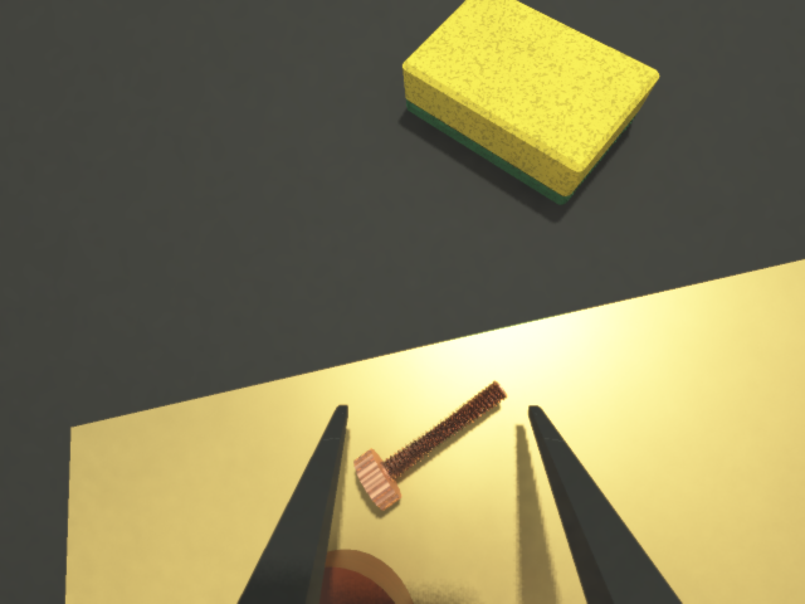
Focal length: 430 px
Q: Along the approach direction, how far is the spot at (193, 447) past the fingertips? In cm, please.
A: Still 0.8 centimeters.
Q: Going 4 centimeters along the direction the fingers point: short of the sponge still? True or false?
A: True.
Q: How far sideways must you move the gripper to be aligned with the spot at (103, 320)? In cm, please.
A: It's 14.3 centimeters left.
Q: How far should the hand move laterally to line up with the sponge? In cm, please.
A: 3.7 centimeters right, more or less.
